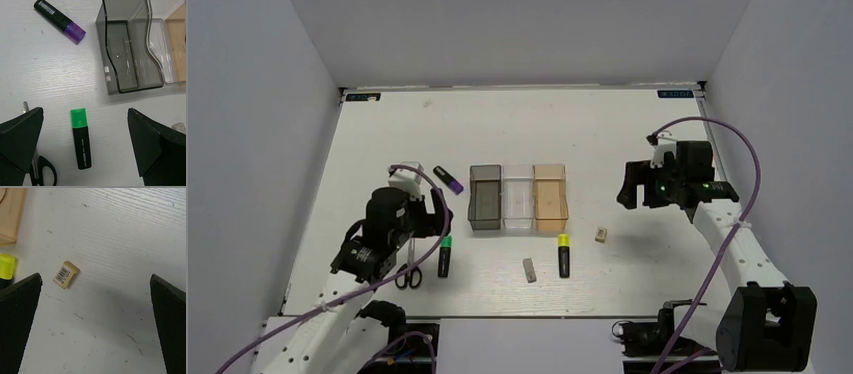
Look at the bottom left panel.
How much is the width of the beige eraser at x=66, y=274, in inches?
It measures about 0.8 inches.

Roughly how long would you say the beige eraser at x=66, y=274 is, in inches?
Around 1.4 inches long.

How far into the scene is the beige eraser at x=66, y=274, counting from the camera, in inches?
Close to 10.3 inches.

